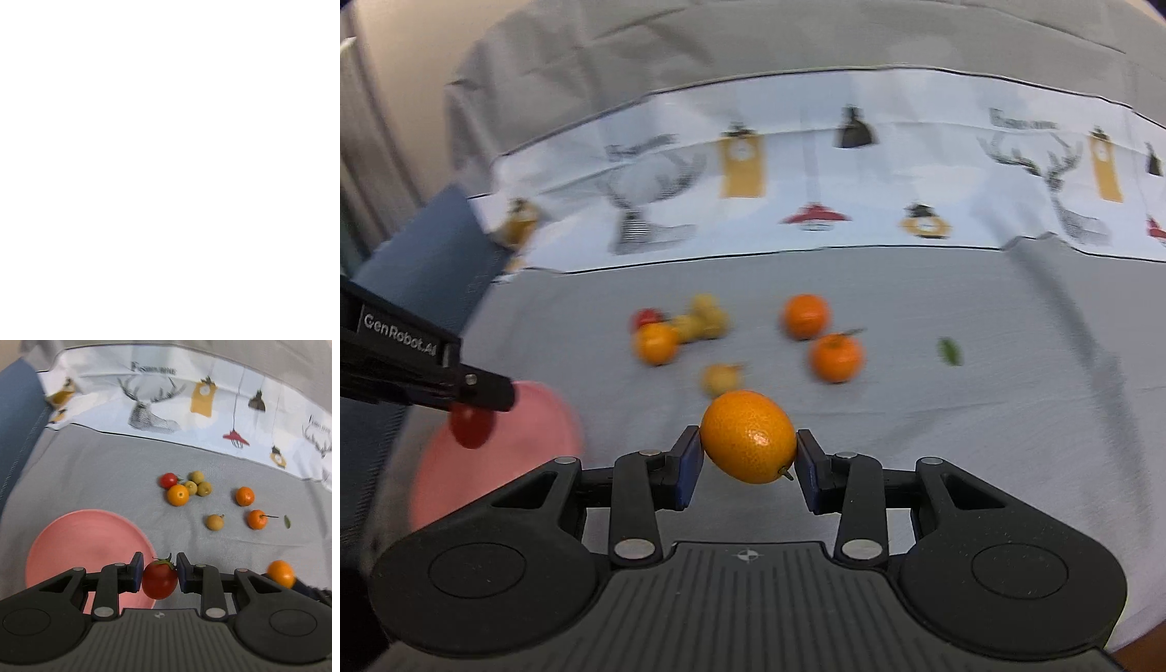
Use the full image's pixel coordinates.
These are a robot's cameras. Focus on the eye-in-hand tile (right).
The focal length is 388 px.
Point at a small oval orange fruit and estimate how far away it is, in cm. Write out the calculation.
Location: (748, 436)
Endpoints: (709, 405), (788, 468)
Span in the image = sqrt((788 - 709)**2 + (468 - 405)**2) = 101 px
True span ~ 3.5 cm
Distance = focal length * true span / span in the image = 388 * 3.5 / 101 = 13.4 cm
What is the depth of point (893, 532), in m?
0.196
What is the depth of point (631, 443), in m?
0.291
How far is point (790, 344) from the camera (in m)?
0.333
